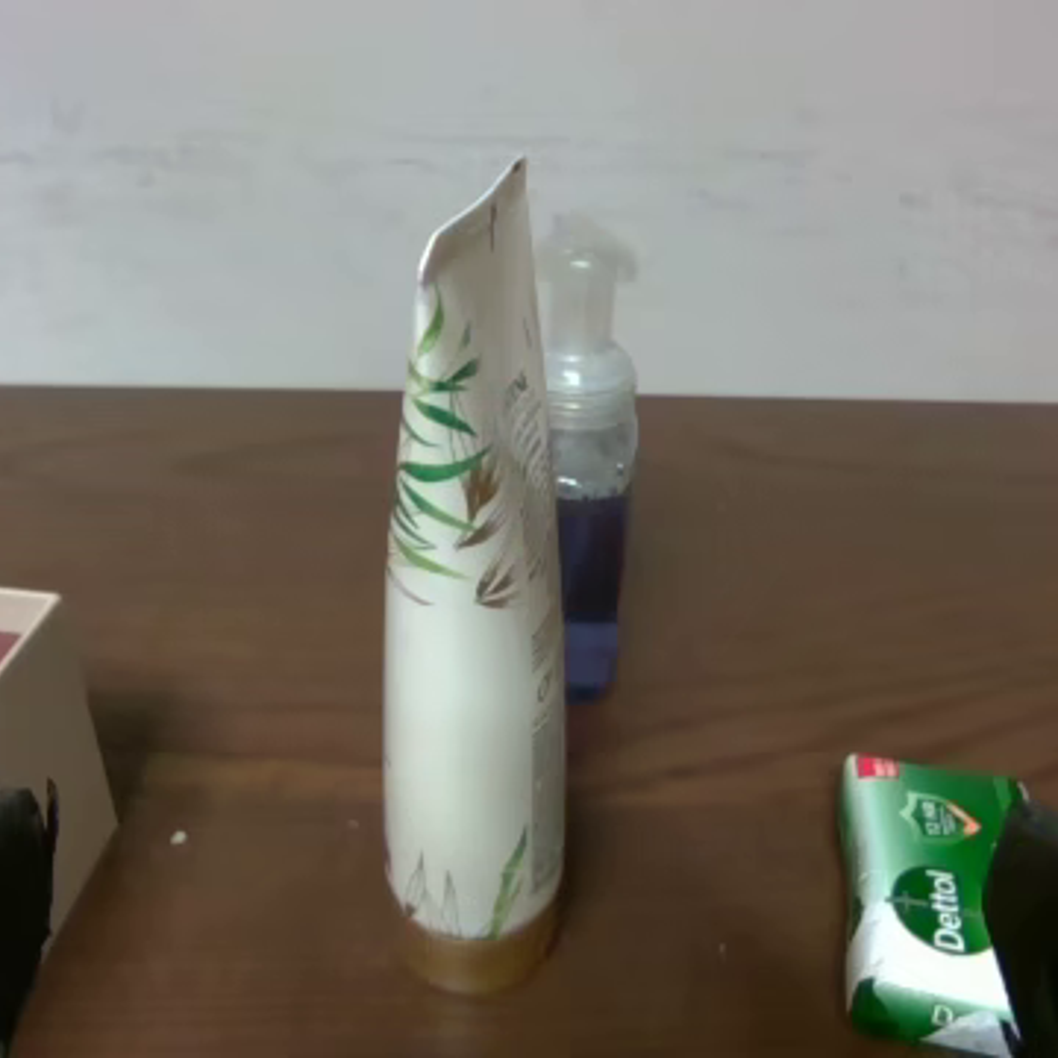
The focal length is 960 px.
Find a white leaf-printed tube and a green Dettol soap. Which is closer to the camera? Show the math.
White leaf-printed tube: pixel (474, 589), depth ≈ 19.9 cm
Green Dettol soap: pixel (924, 812), depth ≈ 29.0 cm
Comparison: 19.9 < 29.0
Closer: white leaf-printed tube
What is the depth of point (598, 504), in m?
0.322
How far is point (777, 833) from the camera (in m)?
0.316
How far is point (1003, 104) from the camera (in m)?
0.536
